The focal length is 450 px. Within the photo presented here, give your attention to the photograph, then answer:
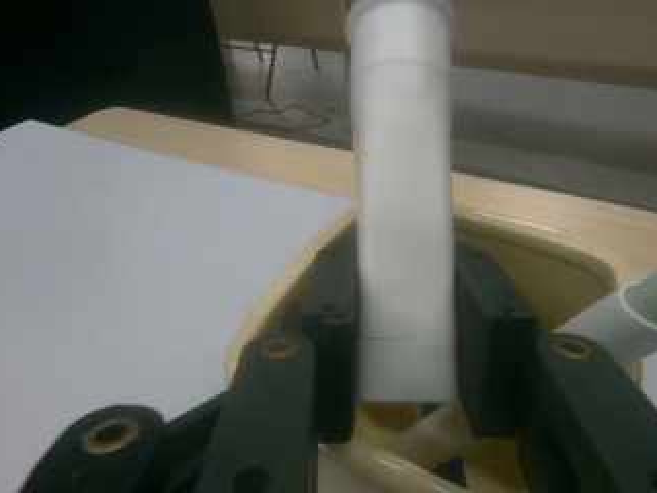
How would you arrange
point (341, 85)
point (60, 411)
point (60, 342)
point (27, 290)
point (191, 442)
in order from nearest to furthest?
point (191, 442), point (60, 411), point (60, 342), point (27, 290), point (341, 85)

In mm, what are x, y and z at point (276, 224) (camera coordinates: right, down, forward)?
(-37, -15, 324)

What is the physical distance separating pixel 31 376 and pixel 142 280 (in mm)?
78

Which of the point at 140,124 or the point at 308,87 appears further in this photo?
the point at 308,87

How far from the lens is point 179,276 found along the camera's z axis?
0.294 m

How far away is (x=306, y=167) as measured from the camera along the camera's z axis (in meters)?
0.415

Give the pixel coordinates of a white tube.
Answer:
(401,206)

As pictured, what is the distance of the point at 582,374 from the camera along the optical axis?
2.33 inches

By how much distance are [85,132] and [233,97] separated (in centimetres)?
178.8

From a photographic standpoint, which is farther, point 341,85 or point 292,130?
point 341,85

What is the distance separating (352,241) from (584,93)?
228.9 cm

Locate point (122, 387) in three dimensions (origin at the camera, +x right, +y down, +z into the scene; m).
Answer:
(-0.105, 0.072, 0.235)

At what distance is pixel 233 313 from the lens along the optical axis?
0.265m

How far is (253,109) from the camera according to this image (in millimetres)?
2066

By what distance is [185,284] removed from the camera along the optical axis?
0.944 ft

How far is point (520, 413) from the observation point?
7.1 centimetres

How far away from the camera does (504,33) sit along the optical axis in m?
1.292

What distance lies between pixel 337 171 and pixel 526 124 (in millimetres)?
1666
